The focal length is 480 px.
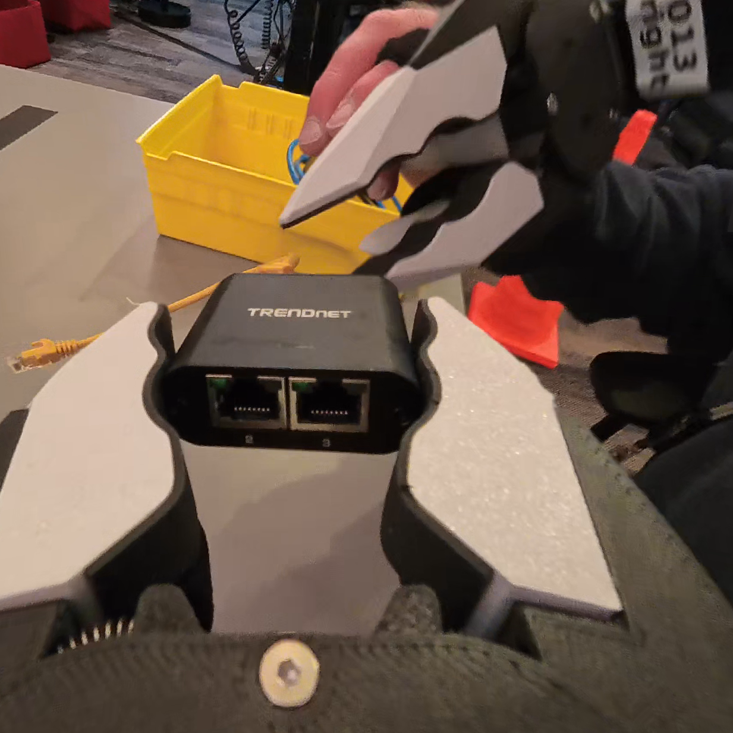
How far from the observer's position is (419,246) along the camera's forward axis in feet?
0.57

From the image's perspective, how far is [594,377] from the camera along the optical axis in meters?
0.41

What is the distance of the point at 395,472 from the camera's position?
0.08 m

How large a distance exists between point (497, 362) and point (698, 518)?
0.25 meters

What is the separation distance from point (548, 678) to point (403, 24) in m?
0.23

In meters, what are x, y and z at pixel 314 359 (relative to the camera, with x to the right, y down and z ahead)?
(-0.011, -0.002, 0.096)

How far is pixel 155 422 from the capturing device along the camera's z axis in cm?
8.1

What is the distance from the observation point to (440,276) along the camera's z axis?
18.4cm

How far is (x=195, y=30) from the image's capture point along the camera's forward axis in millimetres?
3112

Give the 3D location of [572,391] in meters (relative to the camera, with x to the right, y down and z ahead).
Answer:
(0.606, 0.065, 1.575)

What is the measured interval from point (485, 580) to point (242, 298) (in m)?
0.08

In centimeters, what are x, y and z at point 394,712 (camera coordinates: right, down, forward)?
(0.2, 3.3, 4.9)

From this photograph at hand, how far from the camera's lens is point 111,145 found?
22.28 inches

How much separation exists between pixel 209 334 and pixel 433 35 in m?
0.13

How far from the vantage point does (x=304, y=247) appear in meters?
0.46

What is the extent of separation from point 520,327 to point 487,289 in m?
0.21

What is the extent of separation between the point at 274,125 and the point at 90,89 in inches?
13.74

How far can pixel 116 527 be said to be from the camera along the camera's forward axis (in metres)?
0.06
